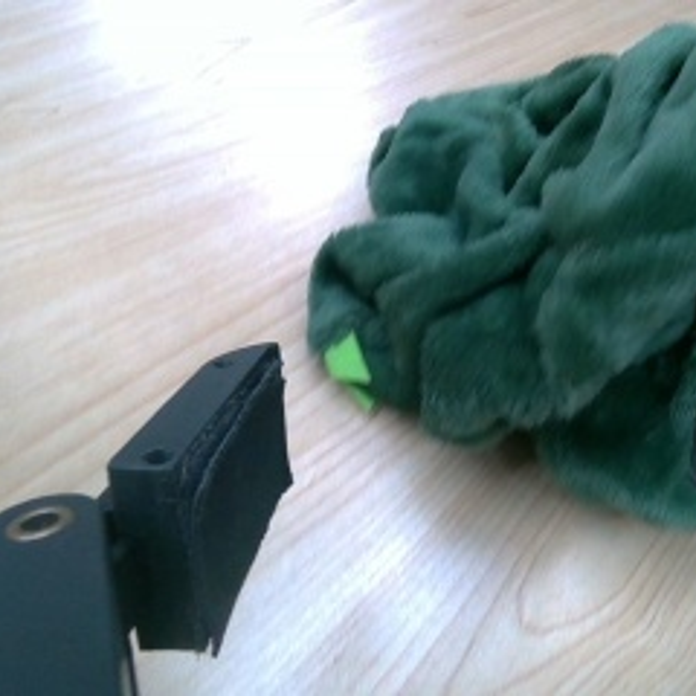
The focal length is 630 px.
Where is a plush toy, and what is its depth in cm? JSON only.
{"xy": [613, 198], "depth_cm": 13.7}
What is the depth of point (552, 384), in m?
0.157
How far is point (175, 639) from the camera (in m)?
0.071
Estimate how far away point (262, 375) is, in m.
0.093
